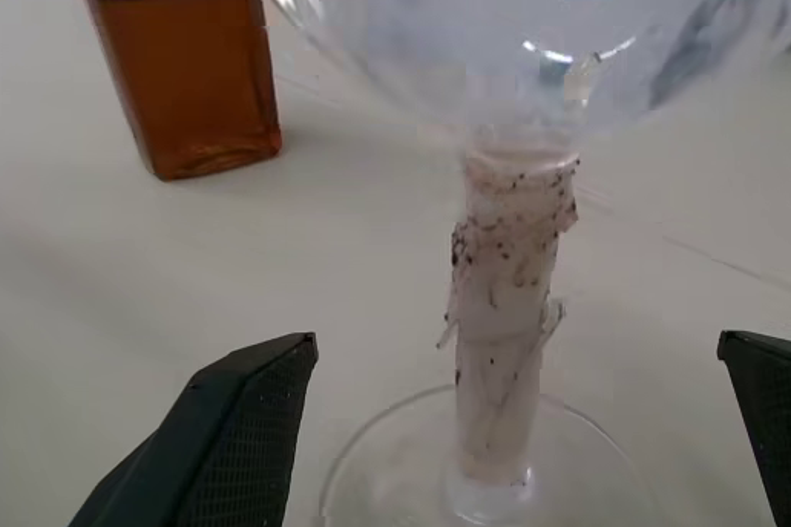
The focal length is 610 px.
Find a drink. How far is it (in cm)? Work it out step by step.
Location: (187, 57)
Endpoints: (119, 88), (270, 65)
Span in pixels = sqrt((270 - 119)**2 + (88 - 65)**2) = 153 px
Actual span ~ 5.7 cm
Depth = focal length * actual span / span in pixels = 610 * 5.7 / 153 = 22.7 cm
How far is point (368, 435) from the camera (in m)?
0.138
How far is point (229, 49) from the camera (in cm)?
23.3
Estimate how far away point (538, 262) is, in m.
0.084
